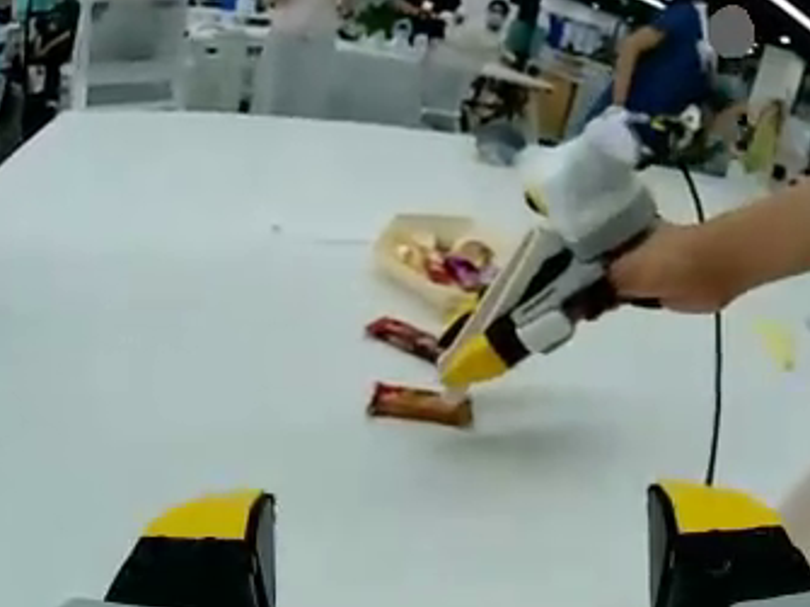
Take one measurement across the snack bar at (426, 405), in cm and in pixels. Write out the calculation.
Actual span ~ 8.2 cm
Edges: (371, 398), (472, 412)
Span in the image = sqrt((472 - 371)**2 + (412 - 398)**2) = 102 px
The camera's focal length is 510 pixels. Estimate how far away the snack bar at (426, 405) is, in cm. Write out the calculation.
Distance = focal length * actual span / span in the image = 510 * 8.2 / 102 = 41.0 cm
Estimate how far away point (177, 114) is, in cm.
99.8
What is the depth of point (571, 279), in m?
0.32
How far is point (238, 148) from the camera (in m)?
0.87
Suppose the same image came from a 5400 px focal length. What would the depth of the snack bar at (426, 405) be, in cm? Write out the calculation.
Distance = focal length * actual span / span in the image = 5400 * 8.2 / 102 = 434.1 cm
